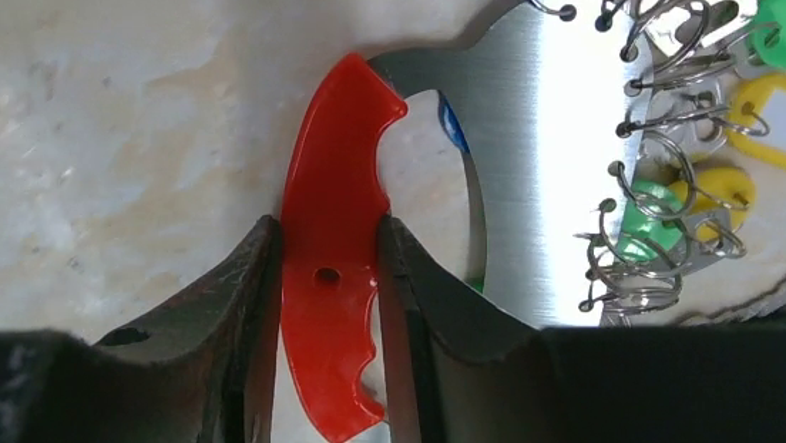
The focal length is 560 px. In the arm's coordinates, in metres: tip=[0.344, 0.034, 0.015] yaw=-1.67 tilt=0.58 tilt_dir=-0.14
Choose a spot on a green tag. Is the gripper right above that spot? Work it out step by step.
Green tag: pixel (779, 46)
Where the gripper would land: (336, 227)
Offset right in the image ≈ 0.111 m
Offset up in the image ≈ 0.049 m
Image right, in the arm's axes = (cos(yaw), sin(yaw)) = (cos(-1.67), sin(-1.67)) = (-0.099, -0.995)
Image up, in the arm's axes = (-sin(yaw), cos(yaw)) = (0.995, -0.099)
Move = offset right × image right + offset up × image up = 0.111 × (-0.099, -0.995) + 0.049 × (0.995, -0.099) = (0.038, -0.115) m
New position = tip + move = (0.344, 0.034) + (0.038, -0.115) = (0.382, -0.081) m
Distance to move = √(0.038² + (-0.115)²) = 0.121 m
Lined up (within 0.02 m)? 0.121 ≥ 0.02, so no
